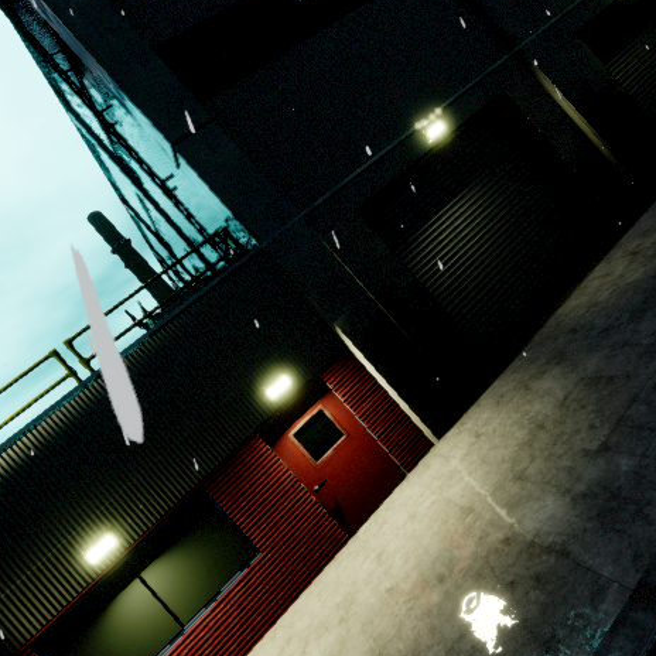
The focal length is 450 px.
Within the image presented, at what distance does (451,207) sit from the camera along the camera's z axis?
9.88 meters

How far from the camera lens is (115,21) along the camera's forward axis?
8507mm

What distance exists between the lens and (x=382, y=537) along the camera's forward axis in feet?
23.5

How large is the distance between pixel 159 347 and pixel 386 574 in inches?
200

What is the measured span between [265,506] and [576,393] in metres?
5.29

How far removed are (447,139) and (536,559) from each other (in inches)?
349

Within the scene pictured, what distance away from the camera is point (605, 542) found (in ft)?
13.0

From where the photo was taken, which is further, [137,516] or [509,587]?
[137,516]

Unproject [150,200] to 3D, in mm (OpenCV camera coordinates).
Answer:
(-6281, -4594, 16126)

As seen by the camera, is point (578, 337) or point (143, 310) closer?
point (578, 337)

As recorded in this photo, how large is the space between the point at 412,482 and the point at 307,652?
2.89 meters

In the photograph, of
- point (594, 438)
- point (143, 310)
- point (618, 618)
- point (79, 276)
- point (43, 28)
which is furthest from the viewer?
point (143, 310)

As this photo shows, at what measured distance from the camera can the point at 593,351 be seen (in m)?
6.79

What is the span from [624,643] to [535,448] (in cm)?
287

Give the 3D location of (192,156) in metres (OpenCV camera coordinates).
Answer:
(-2.52, -3.24, 8.41)

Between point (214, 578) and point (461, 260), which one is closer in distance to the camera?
point (214, 578)

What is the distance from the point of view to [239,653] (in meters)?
7.62

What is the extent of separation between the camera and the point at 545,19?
425 inches

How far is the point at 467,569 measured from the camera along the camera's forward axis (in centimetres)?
509

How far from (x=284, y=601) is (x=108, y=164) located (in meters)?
18.7

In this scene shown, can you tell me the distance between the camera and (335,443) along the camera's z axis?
8.48 meters

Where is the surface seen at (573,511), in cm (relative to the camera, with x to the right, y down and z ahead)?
(246, 182, 455)

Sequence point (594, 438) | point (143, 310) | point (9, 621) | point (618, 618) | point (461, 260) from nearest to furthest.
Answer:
point (618, 618) → point (594, 438) → point (9, 621) → point (461, 260) → point (143, 310)
